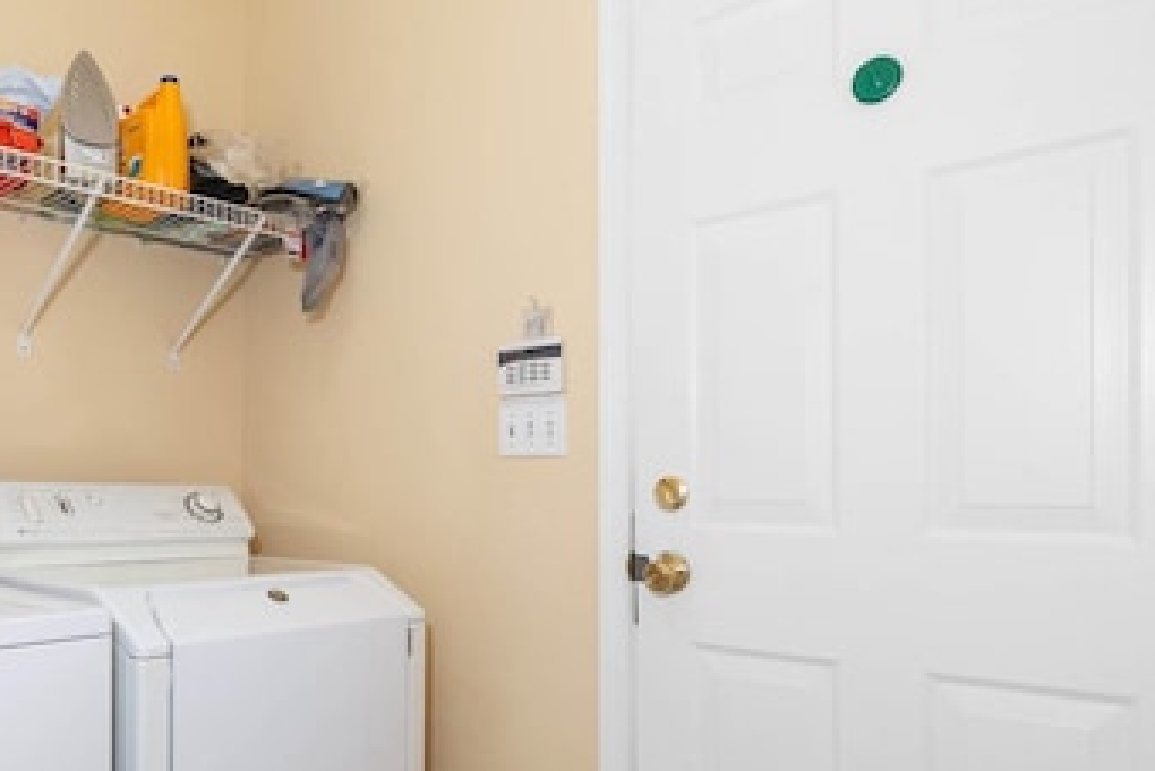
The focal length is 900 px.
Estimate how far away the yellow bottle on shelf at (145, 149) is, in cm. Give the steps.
Opposite edges: (164, 76), (145, 224)
True size ≈ 32.2 cm
Apparent size = √((164 − 145)² + (224 − 76)²) = 149 px
Distance from the camera = focal length × true size / apparent size = 900 × 32.2 / 149 = 194.5 cm
